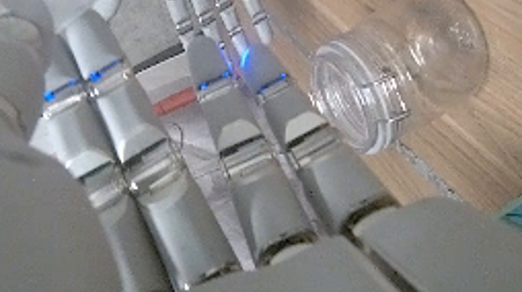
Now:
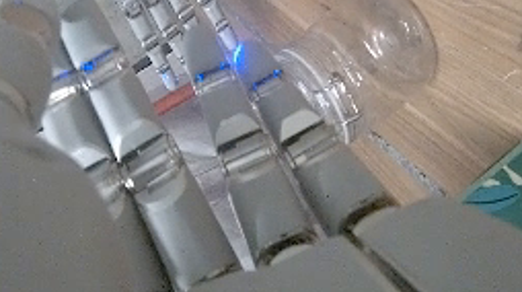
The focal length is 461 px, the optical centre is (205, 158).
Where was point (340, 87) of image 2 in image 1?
[390, 83]
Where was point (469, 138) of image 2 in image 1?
[510, 155]
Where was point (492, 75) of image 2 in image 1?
out of view
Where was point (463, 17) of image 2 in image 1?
out of view
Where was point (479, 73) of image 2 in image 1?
out of view
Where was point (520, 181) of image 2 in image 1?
out of view
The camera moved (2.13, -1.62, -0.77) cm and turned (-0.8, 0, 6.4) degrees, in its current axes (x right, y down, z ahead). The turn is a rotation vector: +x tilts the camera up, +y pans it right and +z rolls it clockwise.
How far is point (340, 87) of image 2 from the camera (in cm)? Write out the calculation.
In image 1: (390, 83)
Lens distortion: small, but non-square pixels can throw off triangulation
Depth by eye ≈ 27.5 cm
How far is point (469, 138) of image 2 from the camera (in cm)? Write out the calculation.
In image 1: (510, 155)
Lens distortion: small
With the camera's turn undone = (510, 155) rotated by (0.8, 0, -6.4) degrees = (508, 115)
Shift in x = 508 - 469 = 39 px
Pixels from centre = 508 - 205 = 303 px
Depth = (focal length * move right - pixels from centre * move ahead) / shift = (461 * 2.13 - 303 * (-0.77)) / 39 = (981.93 - (-233.31)) / 39 = 1215.24 / 39 = 31.2 cm
